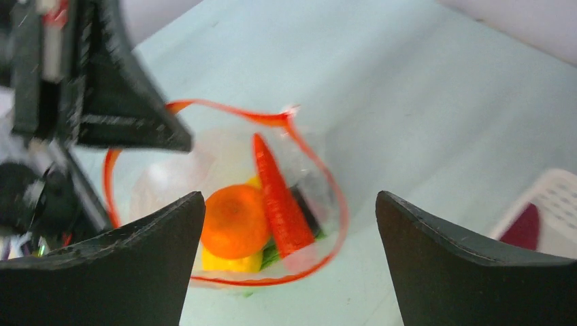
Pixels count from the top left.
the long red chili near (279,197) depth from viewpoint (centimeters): 28.7
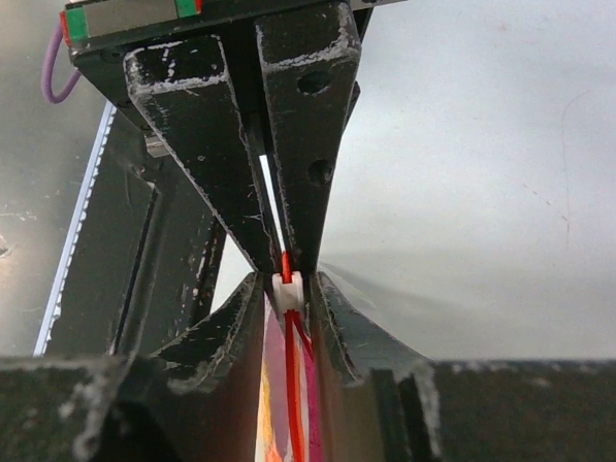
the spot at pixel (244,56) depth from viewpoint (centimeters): 9.9
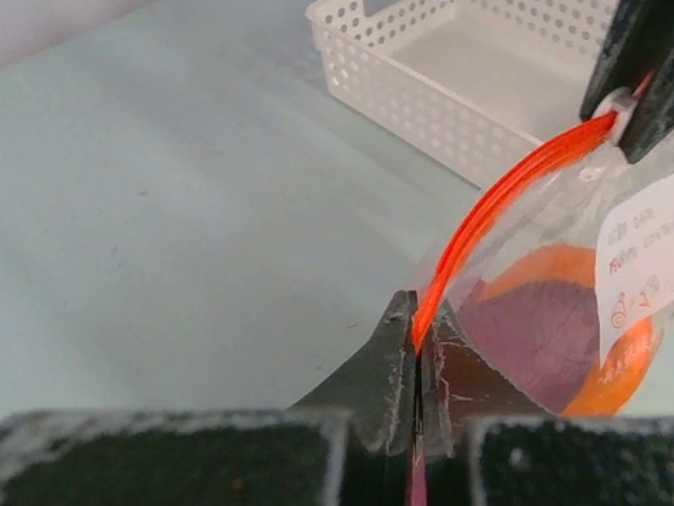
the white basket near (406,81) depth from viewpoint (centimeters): 45.9
